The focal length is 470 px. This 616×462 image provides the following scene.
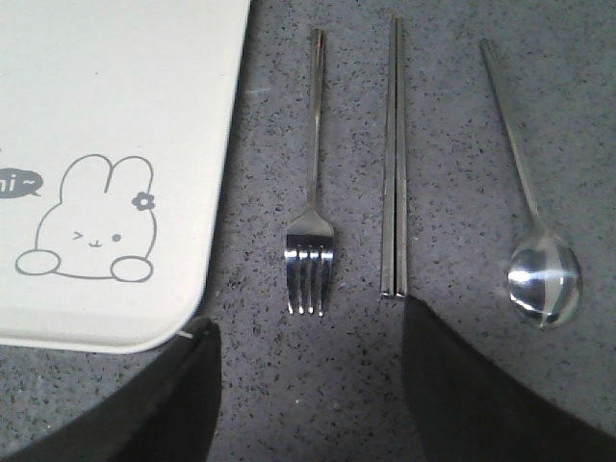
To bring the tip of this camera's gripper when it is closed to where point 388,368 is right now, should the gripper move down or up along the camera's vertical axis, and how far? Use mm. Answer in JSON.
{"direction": "down", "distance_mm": 37}

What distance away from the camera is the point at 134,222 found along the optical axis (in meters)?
0.247

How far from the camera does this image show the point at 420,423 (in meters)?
0.103

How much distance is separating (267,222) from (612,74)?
9.32 inches

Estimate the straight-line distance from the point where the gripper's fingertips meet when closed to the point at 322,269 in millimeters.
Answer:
118

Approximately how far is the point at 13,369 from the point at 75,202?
0.278 ft

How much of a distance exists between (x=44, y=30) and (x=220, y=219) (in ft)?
0.574

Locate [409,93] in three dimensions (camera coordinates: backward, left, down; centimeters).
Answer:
(-28.9, -6.3, -7.7)

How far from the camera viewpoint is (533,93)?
291mm

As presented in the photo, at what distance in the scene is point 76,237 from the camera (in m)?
0.243

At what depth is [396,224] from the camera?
251 mm

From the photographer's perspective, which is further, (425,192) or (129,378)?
(425,192)

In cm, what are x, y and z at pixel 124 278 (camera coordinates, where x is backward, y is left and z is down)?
(-23.4, 8.9, 2.9)

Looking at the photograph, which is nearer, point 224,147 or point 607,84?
point 224,147

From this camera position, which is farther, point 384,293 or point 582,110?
point 582,110

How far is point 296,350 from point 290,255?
0.046m

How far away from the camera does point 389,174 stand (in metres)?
0.262

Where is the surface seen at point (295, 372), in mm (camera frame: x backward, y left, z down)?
(-220, 5, 71)

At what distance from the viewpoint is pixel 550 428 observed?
6.7 centimetres

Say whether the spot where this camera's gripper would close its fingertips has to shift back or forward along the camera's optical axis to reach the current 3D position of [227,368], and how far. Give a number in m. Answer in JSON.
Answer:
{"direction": "forward", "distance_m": 0.104}

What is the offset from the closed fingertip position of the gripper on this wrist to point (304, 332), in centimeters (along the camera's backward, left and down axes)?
(-11.1, 0.3, 2.2)

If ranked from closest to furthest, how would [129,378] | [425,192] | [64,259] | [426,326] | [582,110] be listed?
[426,326]
[129,378]
[64,259]
[425,192]
[582,110]

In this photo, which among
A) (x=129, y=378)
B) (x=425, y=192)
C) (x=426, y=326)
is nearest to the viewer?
(x=426, y=326)

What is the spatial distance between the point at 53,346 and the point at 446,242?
19.3cm

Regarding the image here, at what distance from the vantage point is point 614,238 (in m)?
0.252

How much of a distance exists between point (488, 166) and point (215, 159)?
153 millimetres

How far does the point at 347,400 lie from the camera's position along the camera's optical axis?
216mm
